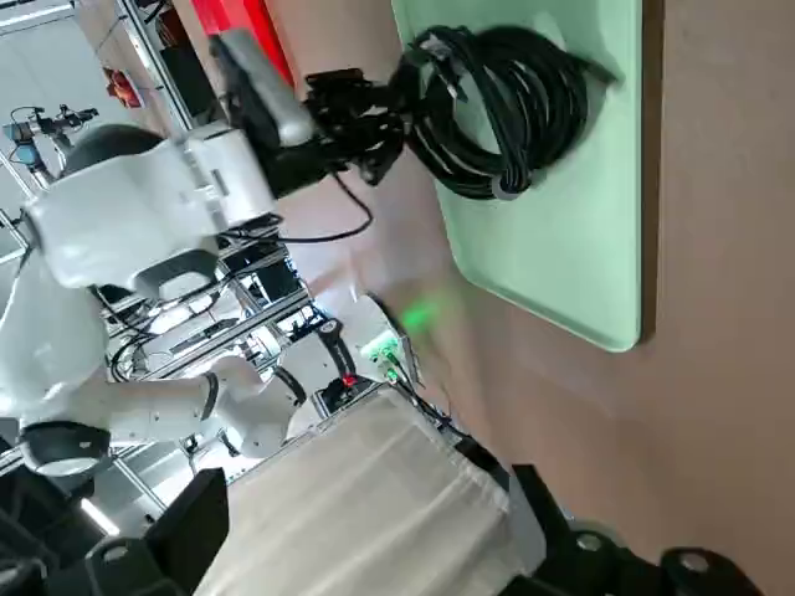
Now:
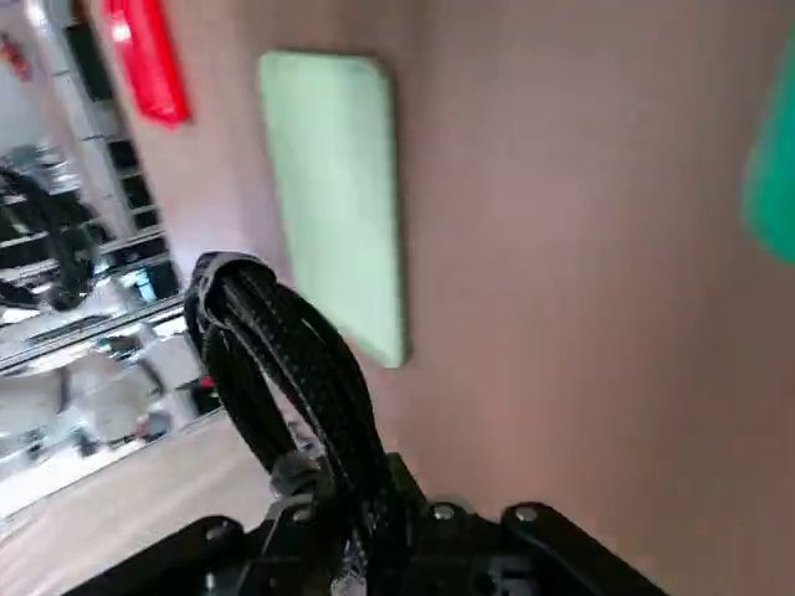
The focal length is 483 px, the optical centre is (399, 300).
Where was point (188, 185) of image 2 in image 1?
hidden
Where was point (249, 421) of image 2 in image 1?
moved
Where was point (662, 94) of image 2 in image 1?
out of view
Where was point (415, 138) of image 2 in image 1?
out of view
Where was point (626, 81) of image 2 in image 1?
out of view
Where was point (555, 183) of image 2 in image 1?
out of view
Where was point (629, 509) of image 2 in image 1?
out of view
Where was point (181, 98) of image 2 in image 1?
[281, 61]
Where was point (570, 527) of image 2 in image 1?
on the gripper
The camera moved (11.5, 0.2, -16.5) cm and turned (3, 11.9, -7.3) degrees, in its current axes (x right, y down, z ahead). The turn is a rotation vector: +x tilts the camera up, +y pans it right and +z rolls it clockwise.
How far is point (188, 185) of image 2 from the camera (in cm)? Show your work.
Match in image 1: hidden, so can't triangulate
Depth by eye ≈ 111.0 cm
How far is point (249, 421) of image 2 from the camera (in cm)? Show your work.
Match in image 1: it moved, so can't triangulate
Depth by eye ≈ 17.7 cm
